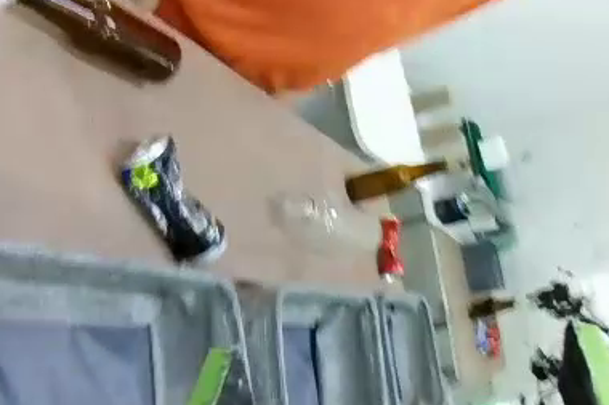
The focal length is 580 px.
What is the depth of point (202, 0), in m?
0.727
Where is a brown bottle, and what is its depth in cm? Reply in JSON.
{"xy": [100, 28], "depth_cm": 49.3}
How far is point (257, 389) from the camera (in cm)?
52.3
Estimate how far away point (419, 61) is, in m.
3.227
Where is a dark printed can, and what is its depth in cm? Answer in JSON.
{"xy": [189, 228], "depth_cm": 55.1}
